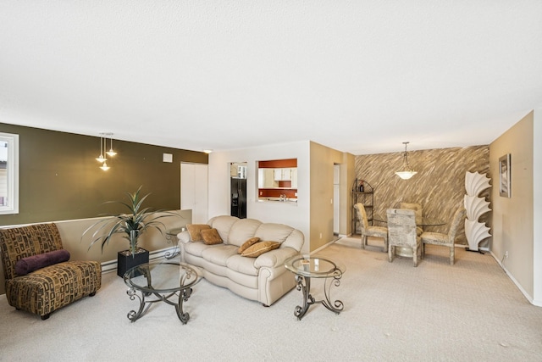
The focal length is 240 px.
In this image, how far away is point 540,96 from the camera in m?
2.52

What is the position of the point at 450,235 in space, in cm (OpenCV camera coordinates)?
(339, 103, 459)

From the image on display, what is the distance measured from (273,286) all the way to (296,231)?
0.90 metres

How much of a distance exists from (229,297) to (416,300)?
246 cm

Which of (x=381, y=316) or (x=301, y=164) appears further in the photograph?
(x=301, y=164)

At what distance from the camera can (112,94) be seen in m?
2.44

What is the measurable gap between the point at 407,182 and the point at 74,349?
7.03 meters

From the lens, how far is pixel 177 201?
19.9 feet

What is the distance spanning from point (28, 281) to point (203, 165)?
14.6 ft

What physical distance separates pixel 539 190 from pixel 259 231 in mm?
3661

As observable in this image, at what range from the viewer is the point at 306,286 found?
2.85 metres

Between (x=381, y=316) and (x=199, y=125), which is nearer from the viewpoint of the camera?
(x=381, y=316)

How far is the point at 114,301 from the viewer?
3.17m

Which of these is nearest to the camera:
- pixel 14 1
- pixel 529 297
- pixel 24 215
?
pixel 14 1

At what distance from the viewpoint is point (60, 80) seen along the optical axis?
210 centimetres

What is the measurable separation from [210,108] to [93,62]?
1.28 meters

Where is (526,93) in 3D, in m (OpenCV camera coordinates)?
(2.57, -0.88, 2.44)

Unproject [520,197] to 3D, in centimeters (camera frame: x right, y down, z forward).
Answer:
(351, 24, 341)

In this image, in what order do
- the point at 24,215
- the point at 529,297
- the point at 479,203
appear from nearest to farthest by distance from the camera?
the point at 529,297 → the point at 24,215 → the point at 479,203

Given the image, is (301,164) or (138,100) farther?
(301,164)

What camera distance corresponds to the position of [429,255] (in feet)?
16.8

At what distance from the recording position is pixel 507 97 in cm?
253

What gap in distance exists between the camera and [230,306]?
9.91 ft
